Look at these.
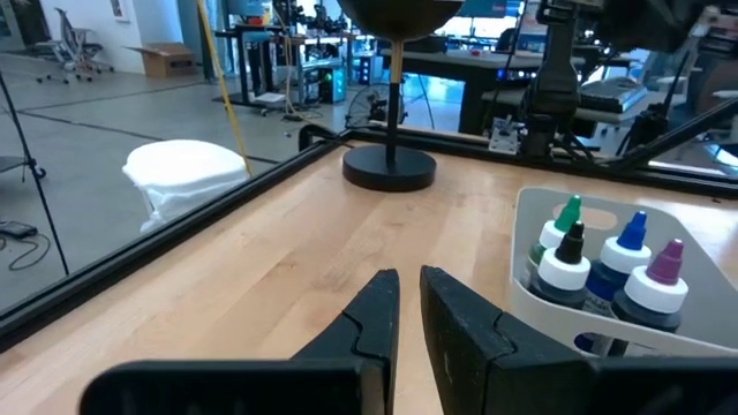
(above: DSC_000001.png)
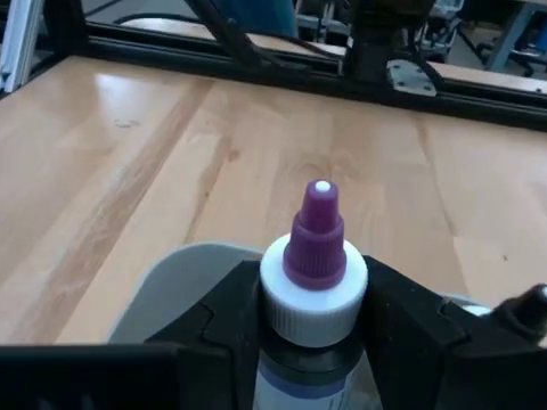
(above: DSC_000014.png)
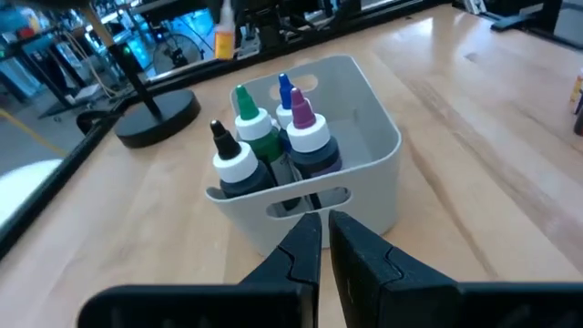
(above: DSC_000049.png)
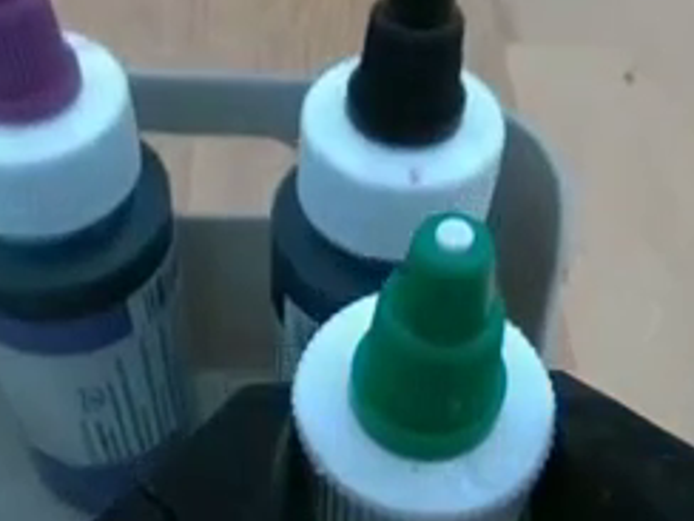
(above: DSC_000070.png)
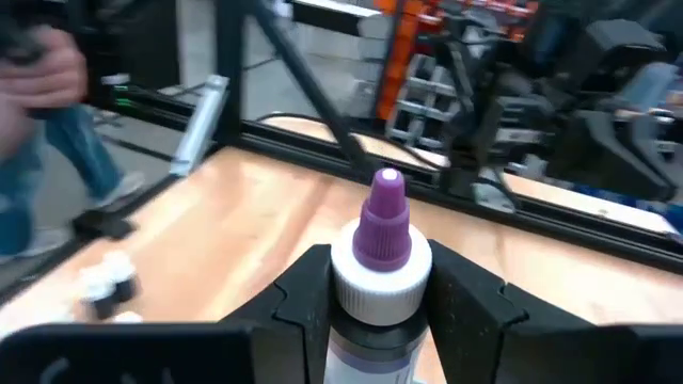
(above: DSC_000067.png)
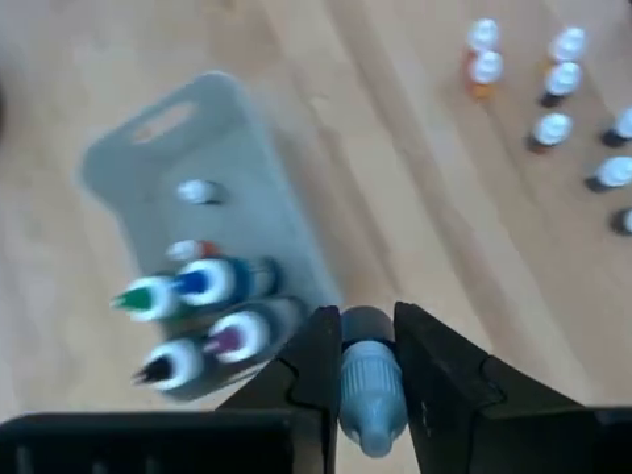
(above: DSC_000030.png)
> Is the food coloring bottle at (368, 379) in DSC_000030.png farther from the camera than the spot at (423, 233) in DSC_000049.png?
Nope
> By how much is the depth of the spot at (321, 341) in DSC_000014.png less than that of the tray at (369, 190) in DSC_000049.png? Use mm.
113 mm
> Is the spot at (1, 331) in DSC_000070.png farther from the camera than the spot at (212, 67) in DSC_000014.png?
Nope
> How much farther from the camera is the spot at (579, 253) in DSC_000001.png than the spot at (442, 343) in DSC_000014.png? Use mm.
168 mm
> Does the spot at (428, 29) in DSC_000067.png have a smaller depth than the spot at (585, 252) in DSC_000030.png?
Nope
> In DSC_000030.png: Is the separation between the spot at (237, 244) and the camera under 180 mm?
Nope
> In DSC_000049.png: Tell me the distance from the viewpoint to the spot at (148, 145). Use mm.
496 mm
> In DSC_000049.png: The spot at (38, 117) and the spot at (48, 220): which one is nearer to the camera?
The spot at (48, 220)
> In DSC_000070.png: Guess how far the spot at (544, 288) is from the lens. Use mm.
139 mm
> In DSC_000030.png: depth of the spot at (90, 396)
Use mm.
392 mm
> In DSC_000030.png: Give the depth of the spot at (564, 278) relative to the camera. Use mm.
293 mm
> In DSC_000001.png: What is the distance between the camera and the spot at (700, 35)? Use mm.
337 mm
